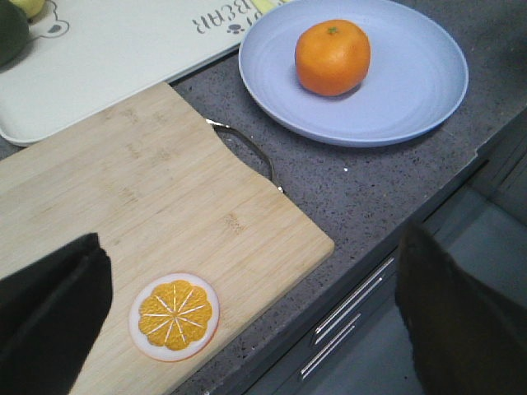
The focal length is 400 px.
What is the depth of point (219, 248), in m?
0.298
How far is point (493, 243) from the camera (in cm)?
123.4
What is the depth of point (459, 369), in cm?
7.6
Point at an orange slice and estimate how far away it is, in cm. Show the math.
Position in the image: (174, 313)
Edge pixels: (129, 317), (218, 317)
Apparent size = 218 - 129 = 89 px
Physical size ≈ 5.8 cm
Depth = focal length * physical size / apparent size = 400 * 5.8 / 89 = 26.1 cm
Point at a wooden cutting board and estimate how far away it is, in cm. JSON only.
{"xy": [142, 174], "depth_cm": 33.8}
